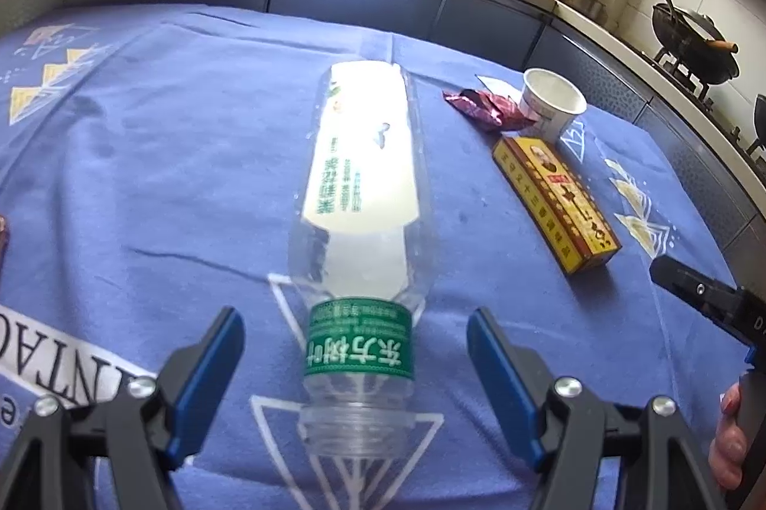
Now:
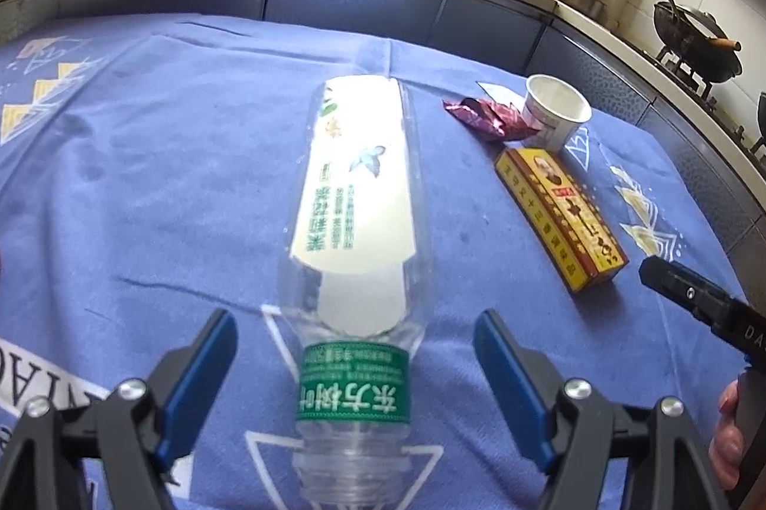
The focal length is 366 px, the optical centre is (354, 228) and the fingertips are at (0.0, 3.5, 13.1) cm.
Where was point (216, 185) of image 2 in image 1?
[226, 164]
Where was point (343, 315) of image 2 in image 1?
[351, 274]
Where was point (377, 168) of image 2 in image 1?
[382, 142]
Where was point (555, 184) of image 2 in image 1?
[551, 171]
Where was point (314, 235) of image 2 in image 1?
[324, 200]
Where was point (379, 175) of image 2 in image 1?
[384, 147]
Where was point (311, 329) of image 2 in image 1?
[317, 297]
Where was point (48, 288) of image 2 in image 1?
[58, 260]
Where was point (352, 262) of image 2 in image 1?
[360, 223]
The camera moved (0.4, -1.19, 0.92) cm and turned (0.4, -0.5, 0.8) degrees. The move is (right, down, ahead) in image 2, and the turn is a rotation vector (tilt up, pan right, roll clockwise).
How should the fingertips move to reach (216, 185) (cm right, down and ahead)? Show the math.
Same point in image 1: (226, 164)
Lens distortion: too large to triangulate
Estimated depth ≈ 20.6 cm
Right of the camera ≈ -8.2 cm
Down from the camera ≈ -2.5 cm
Offset = (right, down, depth) - fingertips = (-8.2, -2.5, 20.6) - (0.0, 3.5, 13.1) = (-8.2, -6.0, 7.5) cm
Would the fingertips close on that exact spot? no
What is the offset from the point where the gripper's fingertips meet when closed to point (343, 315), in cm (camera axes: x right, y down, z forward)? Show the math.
Same point in image 1: (351, 274)
Lens distortion: small
Without the rotation = (351, 274) rotated by (-0.4, 0.5, -0.8) degrees = (355, 277)
Parallax in y = 277 - 315 = -38 px
Pixels from centre = 277 - 228 = 49 px
Depth = (focal length * move down - pixels from centre * move ahead) / parallax = (366 * (-1.19) - 49 * 0.92) / (-38) = (-435.54 - 45.08) / (-38) = -480.62 / (-38) = 12.6 cm
Right of the camera = (x - centre x) * depth / focal length = (343 - 354) * 12.6 / 366 = -0.4 cm
Down from the camera = (y - centre y) * depth / focal length = (315 - 228) * 12.6 / 366 = 3.0 cm
Offset = (right, down, depth) - fingertips = (-0.4, 3.0, 12.6) - (0.0, 3.5, 13.1) = (-0.4, -0.5, -0.5) cm
Would the fingertips close on that exact spot? yes
